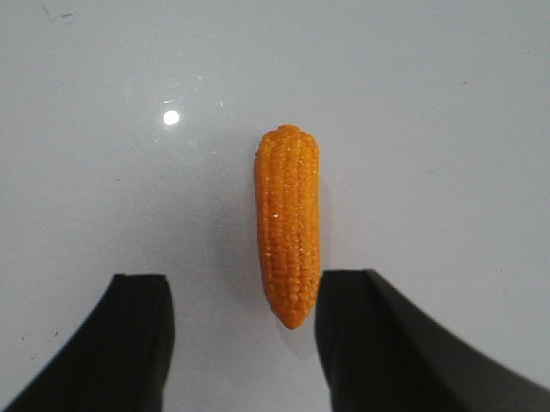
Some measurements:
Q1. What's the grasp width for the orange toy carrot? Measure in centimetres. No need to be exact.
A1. 4

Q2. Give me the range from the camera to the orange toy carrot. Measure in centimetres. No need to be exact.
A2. 32

